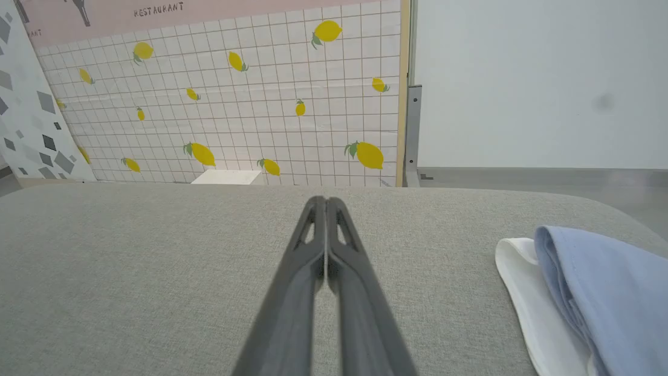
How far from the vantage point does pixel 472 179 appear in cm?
110.8

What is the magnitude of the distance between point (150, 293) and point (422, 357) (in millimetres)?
246

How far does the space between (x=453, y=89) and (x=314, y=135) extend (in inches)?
18.42

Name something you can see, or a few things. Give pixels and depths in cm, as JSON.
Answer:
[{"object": "collar", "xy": [532, 306], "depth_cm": 25.1}, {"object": "blue cloth", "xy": [623, 311], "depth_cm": 20.7}]

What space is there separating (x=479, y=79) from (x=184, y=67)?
91.7cm

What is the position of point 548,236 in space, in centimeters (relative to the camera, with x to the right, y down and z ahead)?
(17.7, 3.9, 25.5)

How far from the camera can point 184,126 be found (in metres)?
1.00

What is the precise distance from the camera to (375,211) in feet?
1.26

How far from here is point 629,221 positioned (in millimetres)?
366

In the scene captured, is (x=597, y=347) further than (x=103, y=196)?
No

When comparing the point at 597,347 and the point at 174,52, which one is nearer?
the point at 597,347

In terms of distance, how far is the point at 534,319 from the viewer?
240 mm

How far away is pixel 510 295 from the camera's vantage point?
0.861ft

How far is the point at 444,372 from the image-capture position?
0.682 feet

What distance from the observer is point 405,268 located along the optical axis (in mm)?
292

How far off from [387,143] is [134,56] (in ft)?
2.79

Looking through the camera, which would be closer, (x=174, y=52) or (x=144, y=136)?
(x=174, y=52)

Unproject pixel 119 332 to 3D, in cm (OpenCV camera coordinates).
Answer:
(-18.1, 12.3, 24.2)
